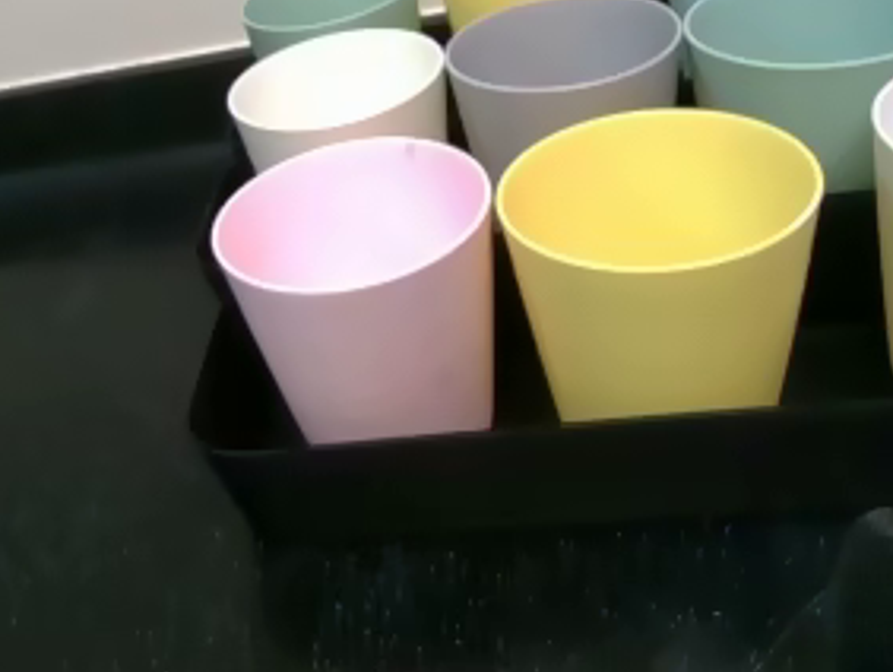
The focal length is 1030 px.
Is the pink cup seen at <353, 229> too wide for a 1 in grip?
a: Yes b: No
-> a
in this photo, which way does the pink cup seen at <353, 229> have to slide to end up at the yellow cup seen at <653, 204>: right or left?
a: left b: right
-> b
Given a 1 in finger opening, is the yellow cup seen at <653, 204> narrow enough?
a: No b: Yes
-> a
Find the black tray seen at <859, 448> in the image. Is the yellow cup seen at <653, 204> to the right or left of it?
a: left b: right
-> a
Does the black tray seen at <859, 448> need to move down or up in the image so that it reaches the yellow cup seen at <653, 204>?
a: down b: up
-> b
